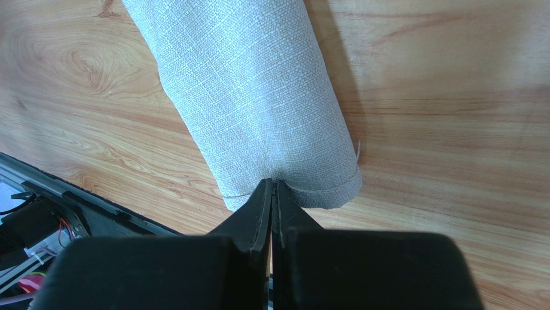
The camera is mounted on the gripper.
Input: please estimate depth for the surface at <23, 252>
(in inches) Number only.
Output: 16.6
Input: closer to camera: the surface at <106, 228> or the surface at <143, 54>?
Output: surface at <143, 54>
Input: what's the real distance the surface at <413, 71> to the surface at <143, 54>
(in inches) Number only.
Output: 6.2
Input: Distance of the surface at <475, 214> from the lens in inches? Number only.
Output: 4.6
Input: From this vantage point, how far off is the surface at <424, 67> in inches? Number only.
Output: 4.0
Input: does the surface at <413, 71> sit further than 2 inches away from the lens
Output: Yes
Input: How far is the surface at <106, 228> to the surface at <23, 252> in inches? Number only.
Output: 5.9
